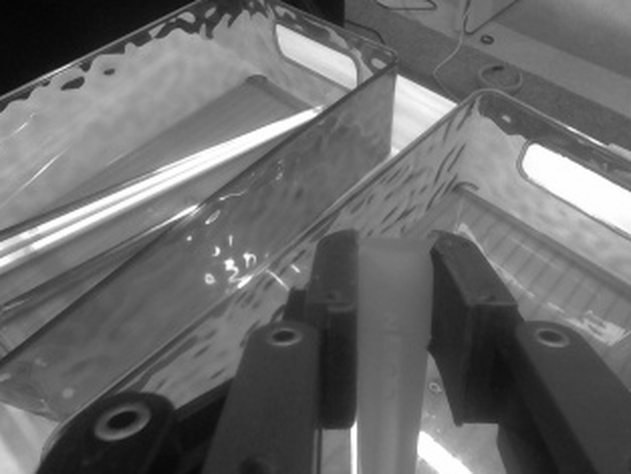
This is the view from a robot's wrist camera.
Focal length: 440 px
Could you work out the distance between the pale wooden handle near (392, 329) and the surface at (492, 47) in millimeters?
About 1811 millimetres
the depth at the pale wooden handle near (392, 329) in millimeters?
About 84 millimetres
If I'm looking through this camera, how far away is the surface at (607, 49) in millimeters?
About 1540 millimetres
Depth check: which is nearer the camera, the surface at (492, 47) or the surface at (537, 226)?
The surface at (537, 226)
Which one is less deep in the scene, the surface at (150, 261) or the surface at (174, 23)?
The surface at (150, 261)
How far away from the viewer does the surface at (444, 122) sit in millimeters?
About 228 millimetres
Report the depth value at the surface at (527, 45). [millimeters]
About 1591 millimetres
